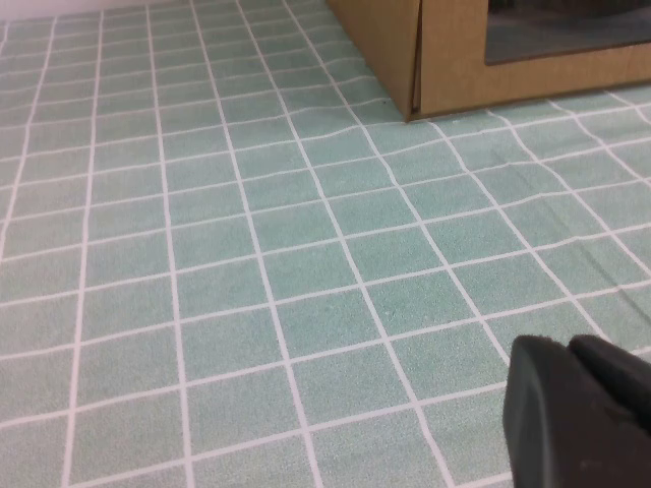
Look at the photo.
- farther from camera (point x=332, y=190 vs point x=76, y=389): Point x=332, y=190
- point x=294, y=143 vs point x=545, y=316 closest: Point x=545, y=316
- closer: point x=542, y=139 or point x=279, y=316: Point x=279, y=316
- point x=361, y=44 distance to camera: 54.7 cm
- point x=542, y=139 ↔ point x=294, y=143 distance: 17.1 cm
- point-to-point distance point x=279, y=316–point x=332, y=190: 11.4 cm
